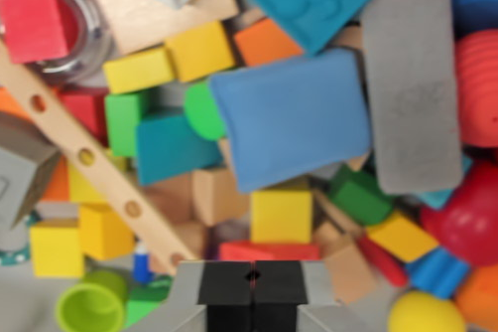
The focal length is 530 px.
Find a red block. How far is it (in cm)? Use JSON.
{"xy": [39, 20], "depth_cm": 33.8}
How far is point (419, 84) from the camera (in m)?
0.310
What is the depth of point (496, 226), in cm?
34.1
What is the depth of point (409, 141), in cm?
31.7
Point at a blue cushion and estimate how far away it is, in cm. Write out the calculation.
Pixel: (295, 114)
Edge pixels: (228, 134), (362, 95)
Size in the image = √((362 − 228)² + (134 − 95)²) = 140 px
Physical size ≈ 8.6 cm
Distance from the camera = focal length × physical size / size in the image = 530 × 8.6 / 140 = 32.6 cm
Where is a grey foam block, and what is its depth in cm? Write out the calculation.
Pixel: (407, 22)
Edge pixels: (370, 91), (456, 85)
Size in the image = √((456 − 370)² + (91 − 85)²) = 86 px
Physical size ≈ 4.9 cm
Distance from the camera = focal length × physical size / size in the image = 530 × 4.9 / 86 = 30.2 cm
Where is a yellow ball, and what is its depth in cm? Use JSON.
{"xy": [427, 325], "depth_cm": 38.8}
